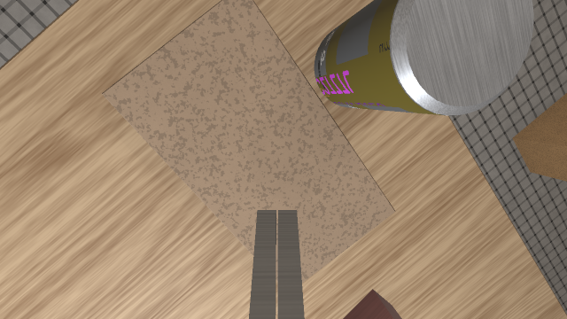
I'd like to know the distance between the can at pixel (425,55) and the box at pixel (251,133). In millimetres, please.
126 millimetres.
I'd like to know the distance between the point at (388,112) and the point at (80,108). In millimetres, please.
249 millimetres.
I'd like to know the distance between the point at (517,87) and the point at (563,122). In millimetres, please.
230 millimetres.
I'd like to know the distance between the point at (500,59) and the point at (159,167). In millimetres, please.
225 millimetres.
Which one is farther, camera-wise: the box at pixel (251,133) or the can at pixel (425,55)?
The box.
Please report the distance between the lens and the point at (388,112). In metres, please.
0.240 metres.
